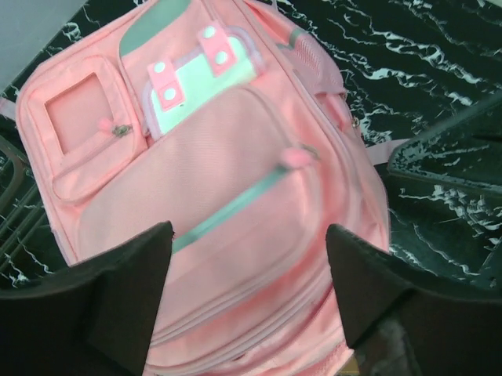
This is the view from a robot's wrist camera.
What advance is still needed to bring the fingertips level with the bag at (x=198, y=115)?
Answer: About 138 mm.
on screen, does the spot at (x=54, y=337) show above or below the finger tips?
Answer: Below.
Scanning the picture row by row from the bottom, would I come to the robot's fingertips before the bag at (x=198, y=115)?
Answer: Yes.
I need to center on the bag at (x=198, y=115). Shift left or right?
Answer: Left.
